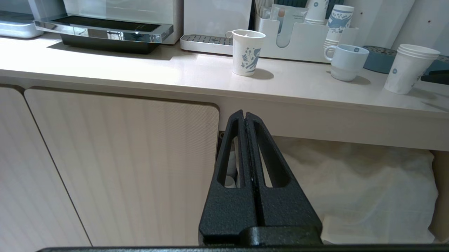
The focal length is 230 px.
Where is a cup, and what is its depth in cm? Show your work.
Pixel: (348, 60)
Endpoints: (326, 58), (362, 66)
Apparent size = sqrt((362 - 326)^2 + (66 - 58)^2) = 37 px
Physical size: about 8.9 cm
Depth = focal length * physical size / apparent size = 230 * 8.9 / 37 = 55.3 cm
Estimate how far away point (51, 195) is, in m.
0.648
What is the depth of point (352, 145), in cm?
80.4
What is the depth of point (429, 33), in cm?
69.1
